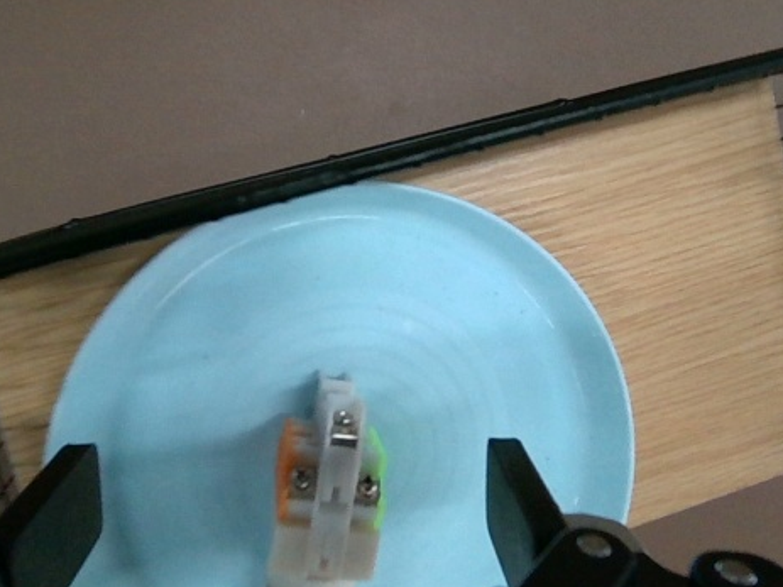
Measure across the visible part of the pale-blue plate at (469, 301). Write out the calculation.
Real span ~ 17.9 cm
Edges: (61, 394), (628, 394)
Span in the image = 628 - 61 = 567 px
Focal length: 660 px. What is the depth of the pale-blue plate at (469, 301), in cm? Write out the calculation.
Distance = focal length * real span / span in the image = 660 * 17.9 / 567 = 20.8 cm
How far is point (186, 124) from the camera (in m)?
0.37
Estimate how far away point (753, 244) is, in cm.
24.4
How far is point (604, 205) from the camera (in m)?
0.23
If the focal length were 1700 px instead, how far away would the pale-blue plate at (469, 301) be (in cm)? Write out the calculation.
Distance = focal length * real span / span in the image = 1700 * 17.9 / 567 = 53.7 cm
